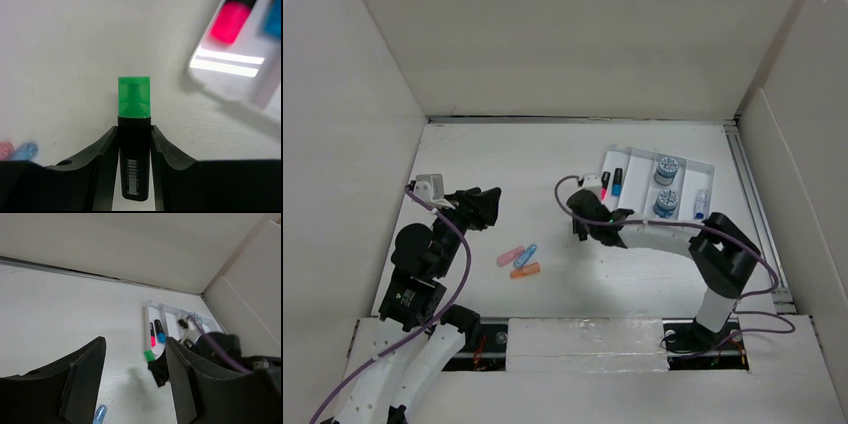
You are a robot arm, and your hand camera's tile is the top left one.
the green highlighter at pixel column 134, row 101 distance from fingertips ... 0.03 m
